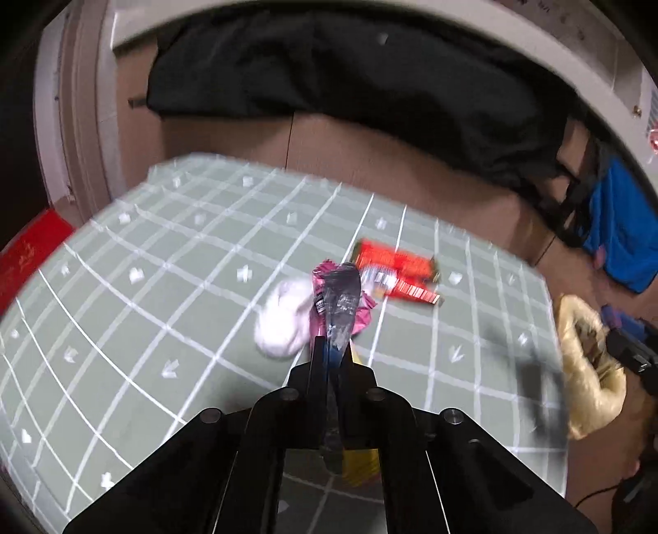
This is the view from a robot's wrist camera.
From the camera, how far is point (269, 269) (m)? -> Roughly 0.212 metres from the viewpoint.
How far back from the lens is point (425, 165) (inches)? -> I'd estimate 11.7 inches.
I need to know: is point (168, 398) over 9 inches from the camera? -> no
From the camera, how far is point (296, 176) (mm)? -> Depth: 344 millimetres.
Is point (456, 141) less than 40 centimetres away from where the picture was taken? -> yes
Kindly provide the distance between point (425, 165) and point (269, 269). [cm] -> It's about 24.5 centimetres.
